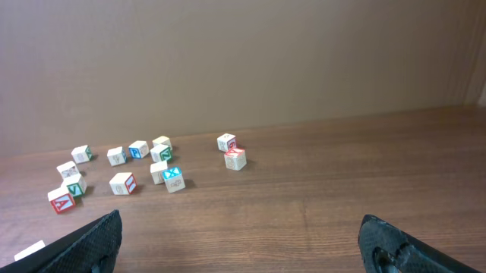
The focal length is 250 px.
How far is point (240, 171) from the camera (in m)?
0.465
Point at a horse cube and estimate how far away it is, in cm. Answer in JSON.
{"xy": [172, 174], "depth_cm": 42.6}
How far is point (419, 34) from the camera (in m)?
0.528
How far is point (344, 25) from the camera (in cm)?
52.4
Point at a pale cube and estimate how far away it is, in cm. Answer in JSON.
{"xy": [157, 167], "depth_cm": 46.1}
